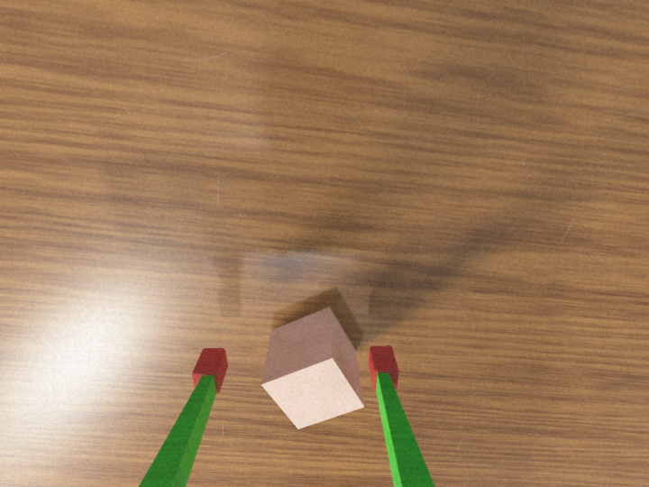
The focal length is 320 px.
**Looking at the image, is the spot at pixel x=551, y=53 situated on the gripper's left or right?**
right

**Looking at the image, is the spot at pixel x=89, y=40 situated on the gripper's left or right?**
left

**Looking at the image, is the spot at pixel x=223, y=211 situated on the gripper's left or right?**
left

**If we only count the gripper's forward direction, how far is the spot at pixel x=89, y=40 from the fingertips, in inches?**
0.8

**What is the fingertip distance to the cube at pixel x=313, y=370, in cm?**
1.2

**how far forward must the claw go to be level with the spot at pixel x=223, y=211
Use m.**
0.023

